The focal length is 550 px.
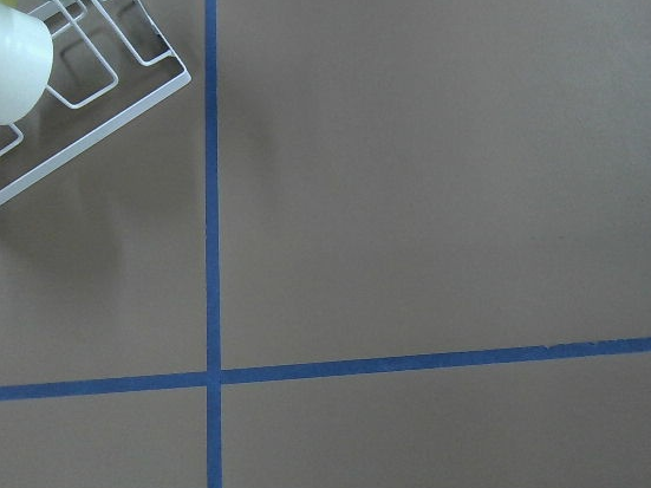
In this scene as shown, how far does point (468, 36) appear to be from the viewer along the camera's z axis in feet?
1.46

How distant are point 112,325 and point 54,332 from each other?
0.141ft

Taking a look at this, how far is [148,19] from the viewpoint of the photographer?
458 mm

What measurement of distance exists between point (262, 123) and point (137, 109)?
100 millimetres

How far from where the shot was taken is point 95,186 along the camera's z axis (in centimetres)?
43.3

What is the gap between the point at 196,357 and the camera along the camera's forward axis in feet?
1.30

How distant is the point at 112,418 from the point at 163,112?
0.23 metres

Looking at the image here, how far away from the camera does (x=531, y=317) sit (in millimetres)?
387

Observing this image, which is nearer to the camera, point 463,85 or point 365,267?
point 365,267

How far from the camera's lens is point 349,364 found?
0.39m

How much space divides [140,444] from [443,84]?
1.150ft

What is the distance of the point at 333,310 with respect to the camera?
39.8 cm

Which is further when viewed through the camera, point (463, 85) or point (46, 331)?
point (463, 85)

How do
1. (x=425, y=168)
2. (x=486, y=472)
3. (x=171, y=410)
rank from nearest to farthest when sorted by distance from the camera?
(x=486, y=472)
(x=171, y=410)
(x=425, y=168)

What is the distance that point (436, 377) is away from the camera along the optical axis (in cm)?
38.1

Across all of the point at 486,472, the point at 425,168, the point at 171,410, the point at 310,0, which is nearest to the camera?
the point at 486,472

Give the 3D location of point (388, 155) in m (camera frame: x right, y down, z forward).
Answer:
(0.049, -0.069, 0.424)

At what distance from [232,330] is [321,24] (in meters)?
0.26

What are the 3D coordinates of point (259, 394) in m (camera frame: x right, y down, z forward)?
(-0.046, 0.105, 0.387)

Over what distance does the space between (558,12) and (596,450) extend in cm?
33.9

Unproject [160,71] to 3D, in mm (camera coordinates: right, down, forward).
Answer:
(-135, -141, 450)

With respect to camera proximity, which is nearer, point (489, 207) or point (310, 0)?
point (489, 207)

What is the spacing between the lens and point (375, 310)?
39.6 cm
